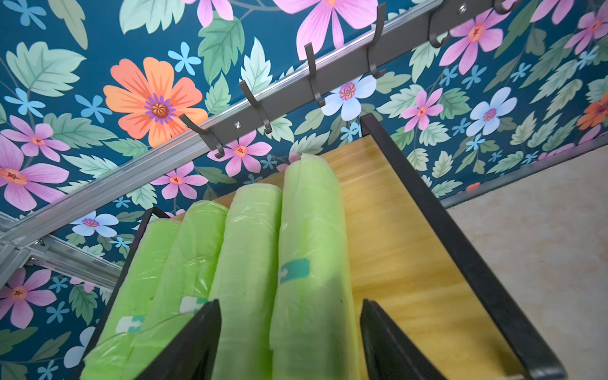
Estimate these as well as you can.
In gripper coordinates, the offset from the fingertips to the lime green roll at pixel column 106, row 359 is 124 mm to the left, 68 mm down and 16 mm forward.
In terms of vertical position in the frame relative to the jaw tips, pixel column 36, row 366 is further down.
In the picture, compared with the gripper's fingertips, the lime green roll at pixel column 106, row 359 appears lower.
